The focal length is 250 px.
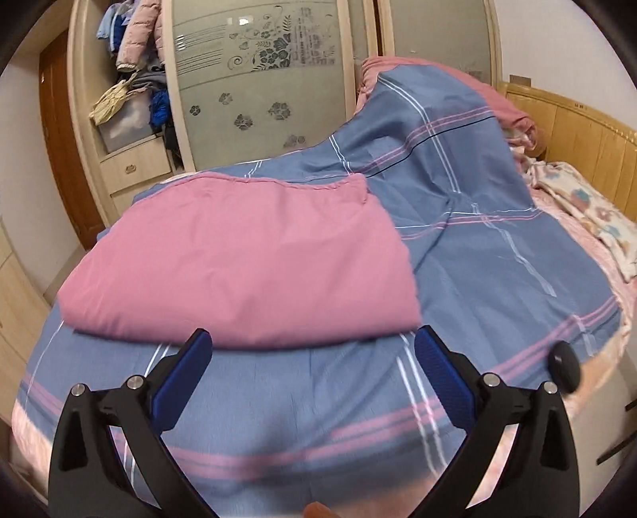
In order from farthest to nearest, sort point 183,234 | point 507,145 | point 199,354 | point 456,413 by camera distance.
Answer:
point 507,145 > point 183,234 > point 199,354 > point 456,413

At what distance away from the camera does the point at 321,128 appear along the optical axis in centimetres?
102.3

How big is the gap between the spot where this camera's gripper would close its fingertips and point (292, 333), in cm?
11.9

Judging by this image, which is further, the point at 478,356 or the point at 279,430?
the point at 478,356

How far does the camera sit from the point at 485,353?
0.217 meters

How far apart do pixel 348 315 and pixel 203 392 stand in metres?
0.175

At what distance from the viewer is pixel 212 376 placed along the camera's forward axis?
22.8 cm

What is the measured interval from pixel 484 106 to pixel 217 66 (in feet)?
3.352

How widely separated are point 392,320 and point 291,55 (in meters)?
1.104

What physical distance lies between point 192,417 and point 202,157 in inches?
42.73

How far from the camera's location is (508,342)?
8.69 inches

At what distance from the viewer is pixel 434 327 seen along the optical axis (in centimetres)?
25.9

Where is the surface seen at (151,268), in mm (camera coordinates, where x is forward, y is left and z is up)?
(260, 207, -10)

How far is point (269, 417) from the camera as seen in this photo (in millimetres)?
195

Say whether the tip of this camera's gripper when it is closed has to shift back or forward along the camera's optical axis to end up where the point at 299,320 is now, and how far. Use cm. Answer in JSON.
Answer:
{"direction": "forward", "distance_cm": 10.9}

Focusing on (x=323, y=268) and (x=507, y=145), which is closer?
(x=323, y=268)

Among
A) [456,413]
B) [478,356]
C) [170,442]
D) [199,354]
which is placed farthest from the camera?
[478,356]

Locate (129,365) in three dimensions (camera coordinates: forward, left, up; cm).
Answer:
(22.5, 23.9, -13.6)

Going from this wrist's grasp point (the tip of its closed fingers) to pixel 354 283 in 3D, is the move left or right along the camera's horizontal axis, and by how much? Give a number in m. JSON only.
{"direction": "right", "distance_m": 0.041}

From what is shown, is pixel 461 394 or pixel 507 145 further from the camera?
pixel 507 145

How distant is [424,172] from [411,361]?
0.523 metres

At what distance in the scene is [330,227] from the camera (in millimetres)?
309

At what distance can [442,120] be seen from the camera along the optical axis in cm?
52.0

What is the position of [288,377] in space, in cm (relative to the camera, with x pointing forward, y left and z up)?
(23.1, 2.8, -12.1)

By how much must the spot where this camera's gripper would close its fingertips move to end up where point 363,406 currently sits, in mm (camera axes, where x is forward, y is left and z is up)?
(72, -45, -103)

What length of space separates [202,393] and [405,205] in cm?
52.3

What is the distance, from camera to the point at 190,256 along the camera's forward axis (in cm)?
27.5
